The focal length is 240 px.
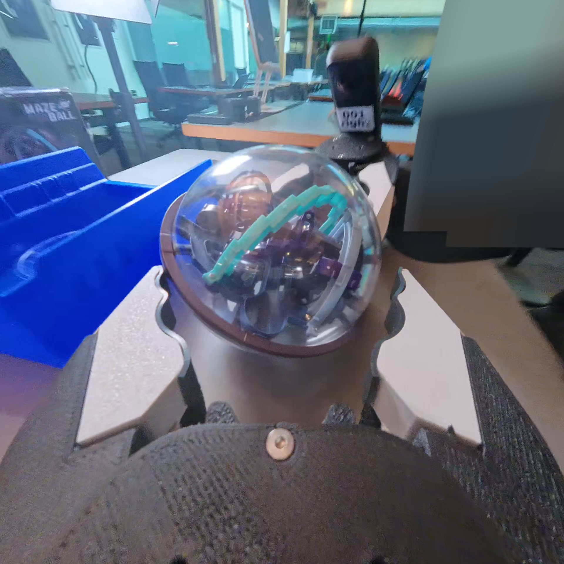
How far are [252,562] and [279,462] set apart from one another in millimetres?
14

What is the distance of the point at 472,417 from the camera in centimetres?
5.9

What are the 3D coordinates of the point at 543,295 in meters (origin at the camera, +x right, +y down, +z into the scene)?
(0.432, 0.023, 0.391)

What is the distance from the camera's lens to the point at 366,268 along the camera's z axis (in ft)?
0.469

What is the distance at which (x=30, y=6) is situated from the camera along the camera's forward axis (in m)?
3.179

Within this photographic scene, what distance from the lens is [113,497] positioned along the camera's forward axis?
4.3 centimetres

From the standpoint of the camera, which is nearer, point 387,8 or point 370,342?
point 370,342

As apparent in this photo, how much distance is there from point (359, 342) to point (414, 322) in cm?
14.6

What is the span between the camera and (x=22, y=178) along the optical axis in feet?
0.963

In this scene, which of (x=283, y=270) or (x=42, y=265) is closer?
(x=283, y=270)

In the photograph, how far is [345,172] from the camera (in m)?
0.154

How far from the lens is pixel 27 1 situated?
3144 millimetres

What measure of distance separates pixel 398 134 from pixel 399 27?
6.336m

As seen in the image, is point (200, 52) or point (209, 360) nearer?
point (209, 360)

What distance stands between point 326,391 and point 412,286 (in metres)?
0.121

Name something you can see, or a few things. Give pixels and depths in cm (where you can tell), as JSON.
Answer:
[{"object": "bright blue plastic bin", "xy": [76, 244], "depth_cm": 16.8}, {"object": "pale tabletop", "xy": [457, 293], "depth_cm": 28.1}, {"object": "clear plastic maze ball", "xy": [271, 247]}]

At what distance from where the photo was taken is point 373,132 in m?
0.265

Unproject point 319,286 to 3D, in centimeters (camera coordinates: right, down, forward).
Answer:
(2.0, 0.2, 12.9)
